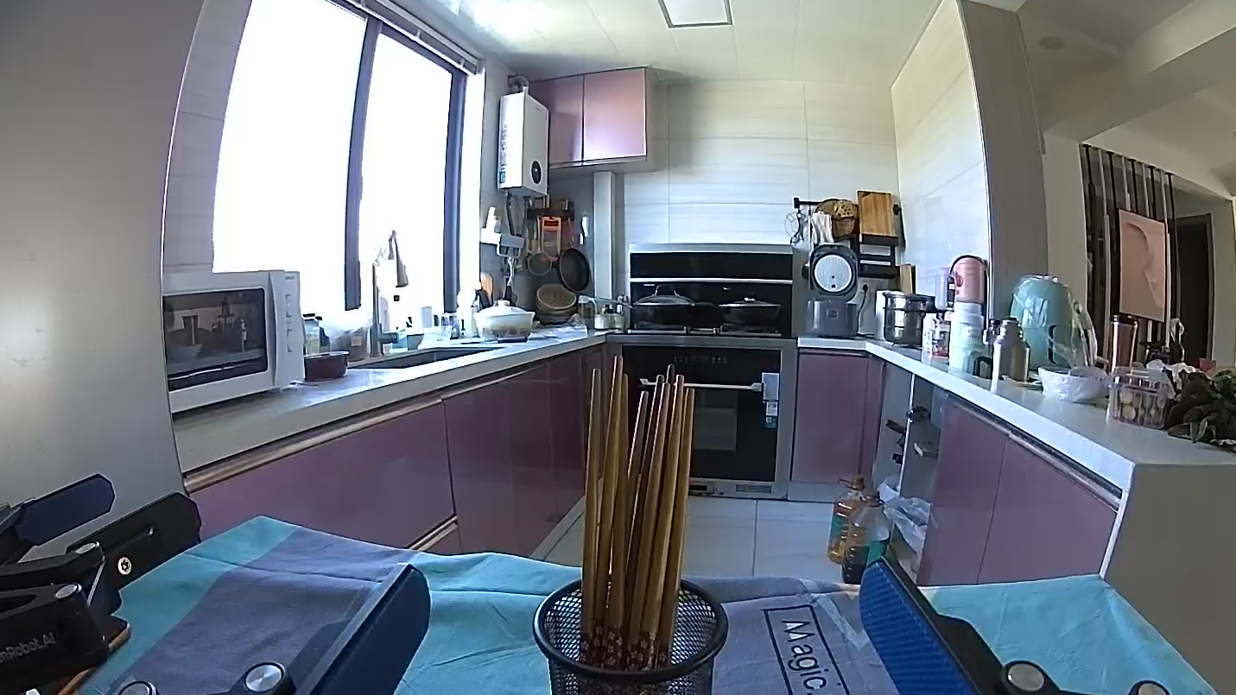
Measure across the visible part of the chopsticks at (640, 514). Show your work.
True size: about 5.2 cm
Edge pixels: (585, 511), (686, 517)
Apparent size = sqrt((686 - 585)^2 + (517 - 511)^2) = 101 px
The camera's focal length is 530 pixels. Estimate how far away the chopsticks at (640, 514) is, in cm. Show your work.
Depth = focal length * true size / apparent size = 530 * 5.2 / 101 = 27.3 cm
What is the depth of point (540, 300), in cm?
289.0
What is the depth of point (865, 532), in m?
1.746
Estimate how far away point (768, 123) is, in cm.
261.8
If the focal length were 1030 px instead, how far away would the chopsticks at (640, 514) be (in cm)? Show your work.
Depth = focal length * true size / apparent size = 1030 * 5.2 / 101 = 53.0 cm
